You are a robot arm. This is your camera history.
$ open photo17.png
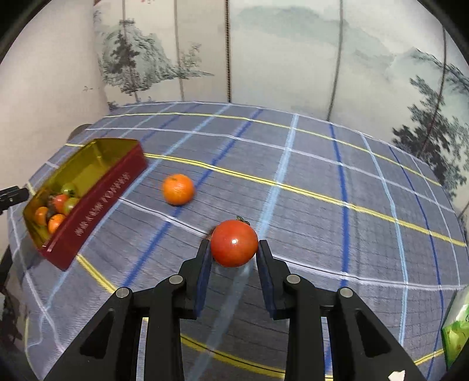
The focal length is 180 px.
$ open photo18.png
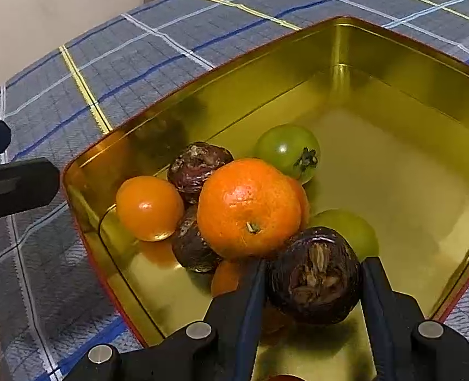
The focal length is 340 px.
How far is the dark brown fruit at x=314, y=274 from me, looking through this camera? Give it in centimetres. 11 cm.
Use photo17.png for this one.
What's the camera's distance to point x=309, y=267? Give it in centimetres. Estimated at 16 cm.
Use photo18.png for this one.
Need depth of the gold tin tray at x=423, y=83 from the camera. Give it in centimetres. 21 cm or so.
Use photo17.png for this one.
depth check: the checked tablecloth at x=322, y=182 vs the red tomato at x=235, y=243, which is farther It would be the checked tablecloth.
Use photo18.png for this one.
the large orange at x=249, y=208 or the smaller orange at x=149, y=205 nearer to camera That would be the large orange.
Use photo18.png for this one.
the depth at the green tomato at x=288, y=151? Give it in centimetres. Roughly 17 cm.
